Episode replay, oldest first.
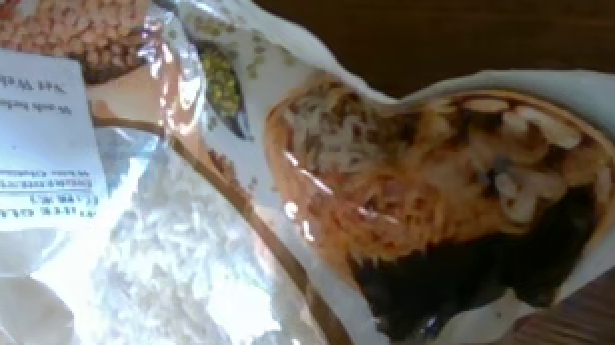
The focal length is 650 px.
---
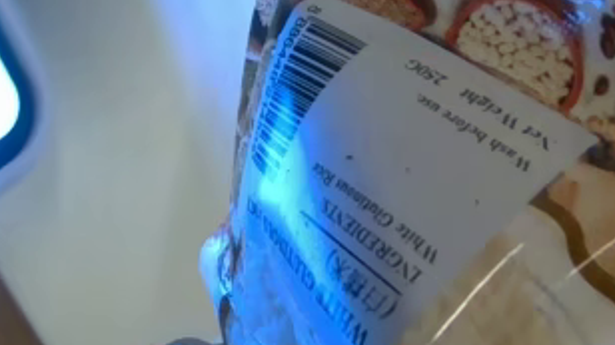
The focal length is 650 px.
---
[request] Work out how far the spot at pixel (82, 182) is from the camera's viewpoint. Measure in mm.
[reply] About 242 millimeters
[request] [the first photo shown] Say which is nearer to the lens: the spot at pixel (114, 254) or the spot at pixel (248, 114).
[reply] The spot at pixel (248, 114)
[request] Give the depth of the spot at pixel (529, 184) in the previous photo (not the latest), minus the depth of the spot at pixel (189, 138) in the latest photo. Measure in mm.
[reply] -154 millimeters
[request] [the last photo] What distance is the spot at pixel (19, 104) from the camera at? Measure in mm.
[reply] About 177 millimeters
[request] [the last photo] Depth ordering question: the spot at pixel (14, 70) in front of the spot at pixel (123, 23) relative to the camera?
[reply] Yes
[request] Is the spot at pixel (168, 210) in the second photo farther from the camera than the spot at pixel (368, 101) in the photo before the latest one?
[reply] Yes
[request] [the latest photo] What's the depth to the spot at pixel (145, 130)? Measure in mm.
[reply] About 224 millimeters
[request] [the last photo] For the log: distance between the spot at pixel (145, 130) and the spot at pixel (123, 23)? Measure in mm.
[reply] About 38 millimeters
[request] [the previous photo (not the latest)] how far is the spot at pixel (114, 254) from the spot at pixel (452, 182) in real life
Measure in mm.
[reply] About 73 millimeters
